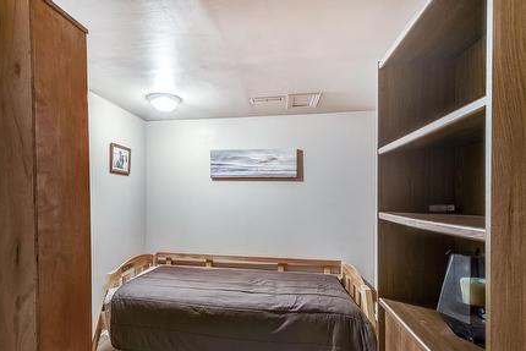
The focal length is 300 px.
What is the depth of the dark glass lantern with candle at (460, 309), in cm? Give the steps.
Edges: (462, 254), (461, 337)
Real span ≈ 26.8 cm
Apparent span = √((462 − 461)² + (337 − 254)²) = 83 px
Depth = focal length × real span ÷ apparent span = 300 × 26.8 ÷ 83 = 96.9 cm
